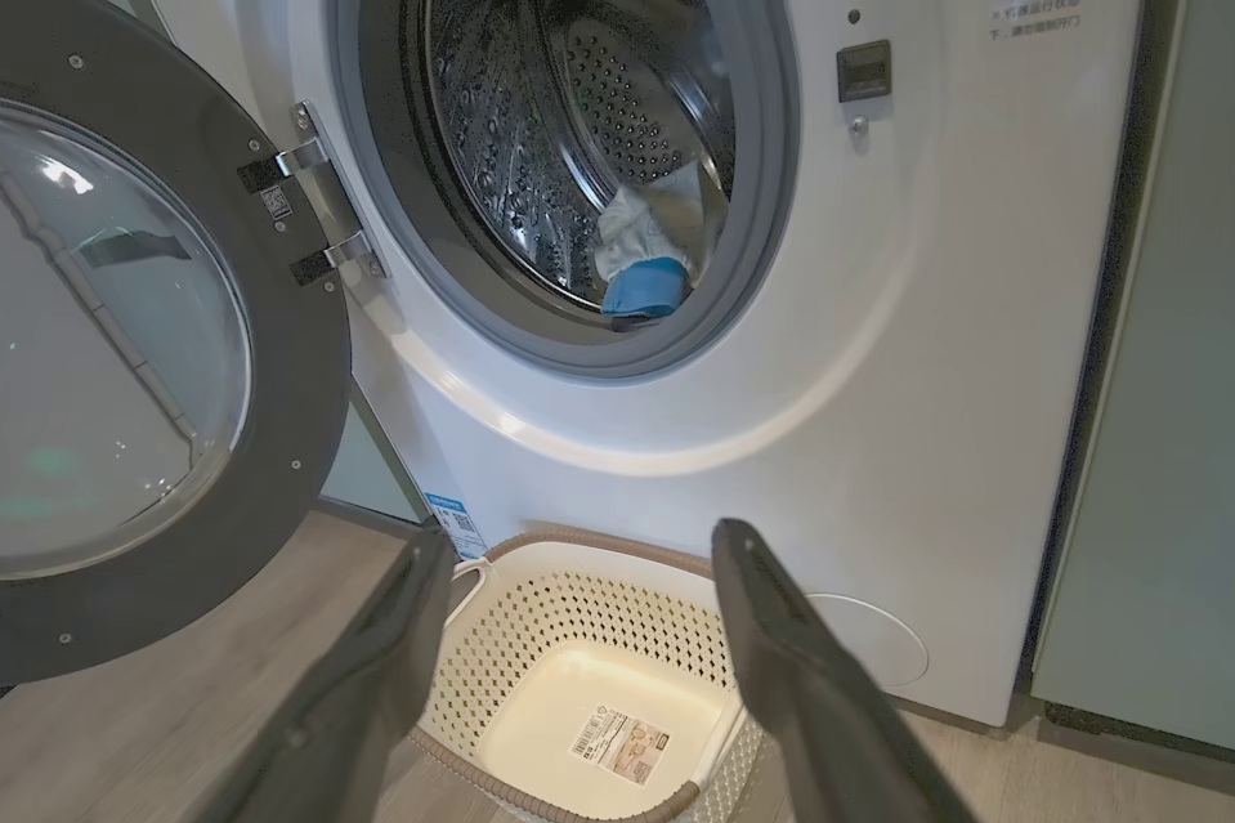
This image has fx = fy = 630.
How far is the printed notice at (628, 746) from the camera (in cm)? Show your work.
Actual size ≈ 7.4 cm
Opposite edges: (585, 725), (658, 761)
Size in the image = √((658 - 585)² + (761 - 725)²) = 81 px
Distance = focal length · actual size / size in the image = 630 · 7.4 / 81 = 57.6 cm
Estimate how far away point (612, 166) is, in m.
0.695
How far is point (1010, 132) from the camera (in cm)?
23.3
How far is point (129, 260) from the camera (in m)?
0.402
